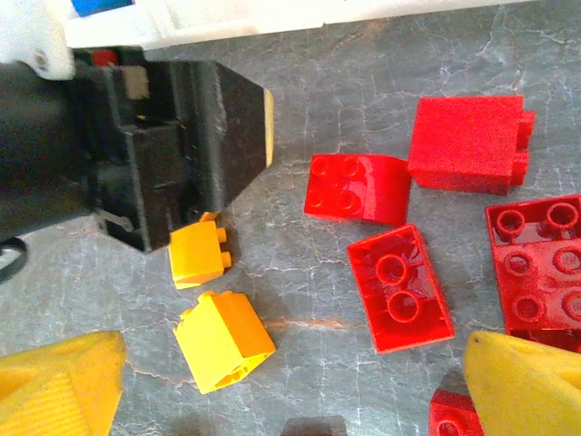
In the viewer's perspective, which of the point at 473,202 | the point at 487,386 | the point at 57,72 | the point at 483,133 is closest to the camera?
the point at 487,386

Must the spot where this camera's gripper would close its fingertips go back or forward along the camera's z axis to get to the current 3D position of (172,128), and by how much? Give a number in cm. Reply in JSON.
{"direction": "forward", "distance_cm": 2.3}

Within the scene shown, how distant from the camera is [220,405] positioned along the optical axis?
0.207 meters

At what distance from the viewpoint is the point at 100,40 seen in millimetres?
276

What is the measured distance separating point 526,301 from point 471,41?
0.126 metres

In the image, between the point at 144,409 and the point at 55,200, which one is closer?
the point at 55,200

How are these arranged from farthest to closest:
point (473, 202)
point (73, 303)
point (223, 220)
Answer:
point (73, 303) > point (223, 220) > point (473, 202)

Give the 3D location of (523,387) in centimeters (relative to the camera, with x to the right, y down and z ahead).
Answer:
(4.6, 3.5, 7.1)

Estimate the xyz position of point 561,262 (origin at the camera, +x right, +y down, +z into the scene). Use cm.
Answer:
(9.7, 1.7, 12.7)

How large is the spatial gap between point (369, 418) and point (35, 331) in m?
0.300

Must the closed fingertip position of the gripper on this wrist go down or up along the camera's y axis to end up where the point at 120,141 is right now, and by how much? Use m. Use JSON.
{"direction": "up", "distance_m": 0.058}

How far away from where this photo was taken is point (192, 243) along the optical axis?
208 mm

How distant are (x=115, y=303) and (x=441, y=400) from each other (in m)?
0.230

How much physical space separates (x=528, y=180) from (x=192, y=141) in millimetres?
142

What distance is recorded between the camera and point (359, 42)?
0.673ft

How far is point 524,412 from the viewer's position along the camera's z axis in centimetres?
7.1

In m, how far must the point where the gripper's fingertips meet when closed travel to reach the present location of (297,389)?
0.109

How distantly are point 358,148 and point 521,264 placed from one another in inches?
3.80

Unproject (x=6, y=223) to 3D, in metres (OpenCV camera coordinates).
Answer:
(-0.088, 0.003, 0.107)

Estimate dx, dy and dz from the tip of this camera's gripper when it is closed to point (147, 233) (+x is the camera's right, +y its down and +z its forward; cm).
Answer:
(-4.9, -2.9, 2.4)

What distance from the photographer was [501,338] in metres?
0.084

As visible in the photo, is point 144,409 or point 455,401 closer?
point 455,401

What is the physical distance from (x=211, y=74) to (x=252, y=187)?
0.330 feet

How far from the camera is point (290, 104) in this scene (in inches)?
8.70

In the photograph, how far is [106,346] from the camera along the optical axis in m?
0.084

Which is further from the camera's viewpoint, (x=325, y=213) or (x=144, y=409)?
(x=144, y=409)

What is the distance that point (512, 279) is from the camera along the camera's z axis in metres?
0.133
